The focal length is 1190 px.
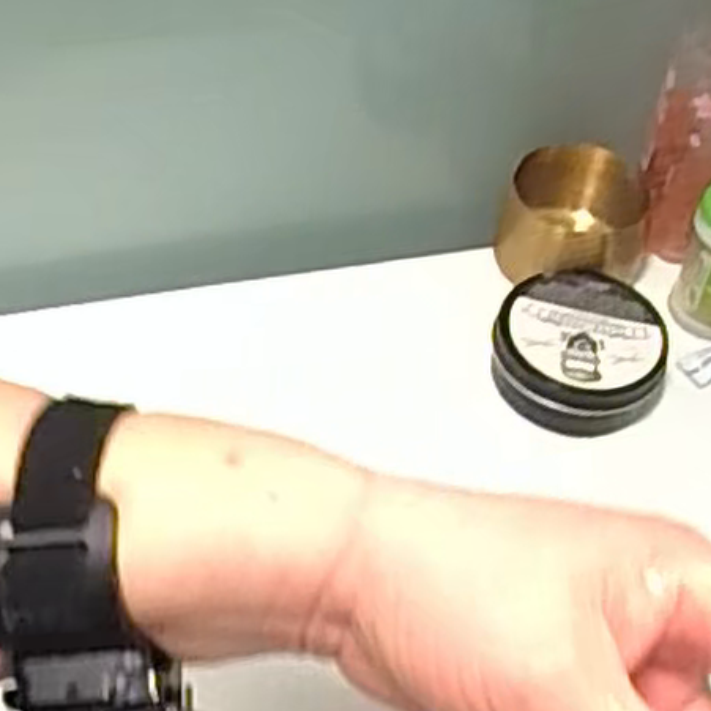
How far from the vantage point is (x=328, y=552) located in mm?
274

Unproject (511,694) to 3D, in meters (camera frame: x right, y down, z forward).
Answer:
(0.033, 0.071, 0.248)

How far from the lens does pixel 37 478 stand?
285mm

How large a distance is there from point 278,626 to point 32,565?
0.197 feet

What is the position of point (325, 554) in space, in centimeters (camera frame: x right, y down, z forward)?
(-0.7, 4.6, 27.4)

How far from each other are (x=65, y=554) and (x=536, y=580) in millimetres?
109

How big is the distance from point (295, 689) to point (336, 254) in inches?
9.16

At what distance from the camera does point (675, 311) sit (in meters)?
0.634

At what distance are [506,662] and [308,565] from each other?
5.3 centimetres

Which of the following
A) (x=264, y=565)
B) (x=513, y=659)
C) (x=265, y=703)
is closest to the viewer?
(x=513, y=659)

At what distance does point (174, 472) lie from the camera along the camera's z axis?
0.926 feet

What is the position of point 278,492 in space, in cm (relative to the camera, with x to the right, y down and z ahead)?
(-1.8, 3.2, 27.7)

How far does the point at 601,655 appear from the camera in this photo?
251 mm

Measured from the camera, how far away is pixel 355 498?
28.0 centimetres

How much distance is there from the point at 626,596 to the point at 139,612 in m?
0.115

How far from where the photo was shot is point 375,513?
0.276 m

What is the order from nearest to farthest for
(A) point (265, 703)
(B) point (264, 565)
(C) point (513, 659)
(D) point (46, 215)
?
1. (C) point (513, 659)
2. (B) point (264, 565)
3. (A) point (265, 703)
4. (D) point (46, 215)

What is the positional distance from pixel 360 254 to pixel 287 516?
0.367 m

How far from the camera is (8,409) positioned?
29.3cm

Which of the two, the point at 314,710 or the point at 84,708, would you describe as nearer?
the point at 84,708

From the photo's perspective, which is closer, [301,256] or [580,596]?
[580,596]

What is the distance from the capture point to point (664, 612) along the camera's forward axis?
0.856 ft

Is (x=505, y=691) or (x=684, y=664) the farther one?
(x=684, y=664)
